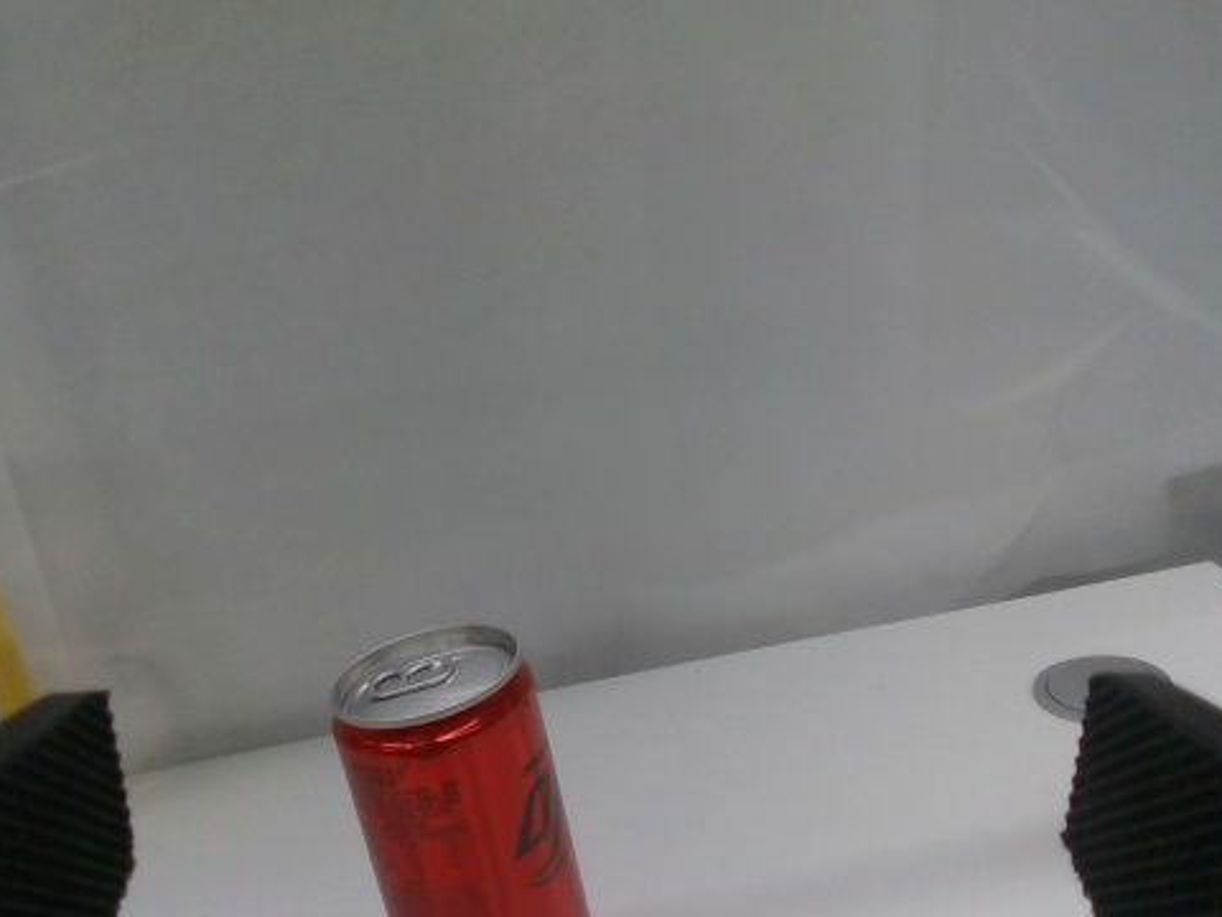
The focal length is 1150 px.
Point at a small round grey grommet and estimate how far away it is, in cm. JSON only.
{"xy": [1062, 678], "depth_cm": 52.8}
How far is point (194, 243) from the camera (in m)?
0.564
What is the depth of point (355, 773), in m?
0.306
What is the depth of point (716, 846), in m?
0.461
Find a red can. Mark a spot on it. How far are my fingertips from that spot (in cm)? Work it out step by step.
Where the fingertips would meet: pixel (618, 775), depth ≈ 11.9 cm
Red can: pixel (441, 729), depth ≈ 29.3 cm
Ahead = object depth - fingertip depth = 29.3 - 11.9 = 17.4 cm
Right of the fingertips ≈ -3.4 cm
Down from the fingertips ≈ 3.5 cm
Straight-line distance = √(ahead² + right² + down²) = √(17.4² + (-3.4)² + 3.5²) = 18.1 cm
